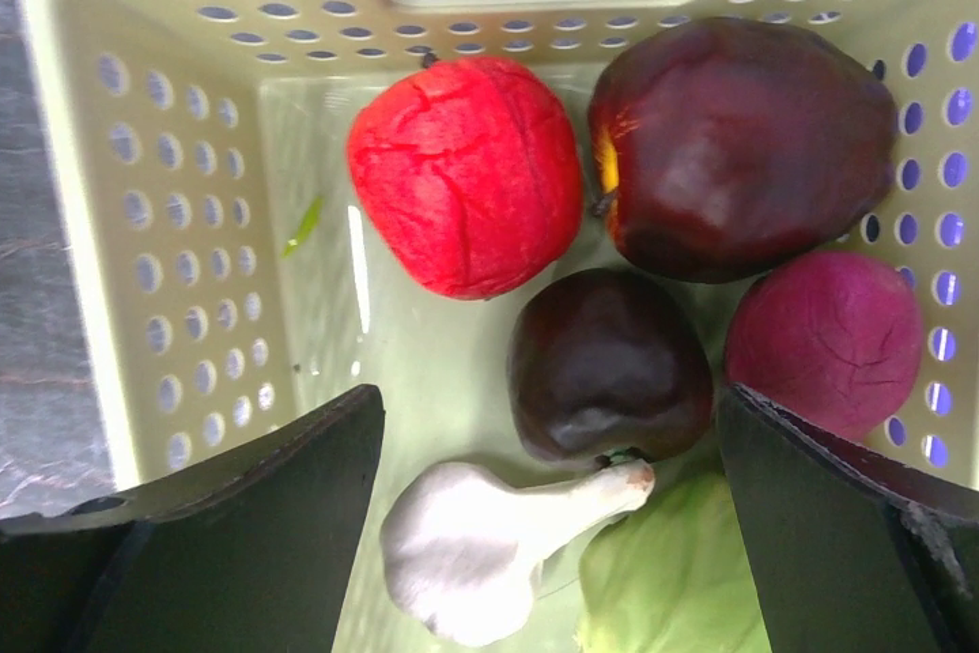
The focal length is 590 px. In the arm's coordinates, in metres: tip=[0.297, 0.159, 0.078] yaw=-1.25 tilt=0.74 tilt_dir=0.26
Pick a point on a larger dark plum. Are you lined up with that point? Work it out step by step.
Larger dark plum: at (608, 370)
Where the gripper would land, going straight down: (547, 380)
Gap right in the image ≈ 0.017 m
Gap up in the image ≈ 0.003 m
Image right, in the arm's axes = (cos(yaw), sin(yaw)) = (cos(-1.25), sin(-1.25)) = (0.315, -0.949)
Image up, in the arm's axes = (-sin(yaw), cos(yaw)) = (0.949, 0.315)
Move = gap right · image right + gap up · image up = 0.017 · (0.315, -0.949) + 0.003 · (0.949, 0.315) = (0.008, -0.015) m
Goal = tip + move = (0.297, 0.159) + (0.008, -0.015) = (0.305, 0.144) m
Length of the move = √(0.008² + (-0.015)²) = 0.017 m
Lined up (within 0.02 m)? 0.017 < 0.02, so yes
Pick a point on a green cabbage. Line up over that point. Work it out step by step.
Green cabbage: at (665, 570)
Where the gripper would land, going straight down: (547, 380)
Gap right in the image ≈ 0.033 m
Gap up in the image ≈ -0.054 m
Image right, in the arm's axes = (cos(yaw), sin(yaw)) = (cos(-1.25), sin(-1.25)) = (0.315, -0.949)
Image up, in the arm's axes = (-sin(yaw), cos(yaw)) = (0.949, 0.315)
Move = gap right · image right + gap up · image up = 0.033 · (0.315, -0.949) + (-0.054) · (0.949, 0.315) = (-0.041, -0.048) m
Goal = tip + move = (0.297, 0.159) + (-0.041, -0.048) = (0.256, 0.111) m
Length of the move = √((-0.041)² + (-0.048)²) = 0.063 m
Lined up already (within 0.02 m)? 0.063 ≥ 0.02, so no
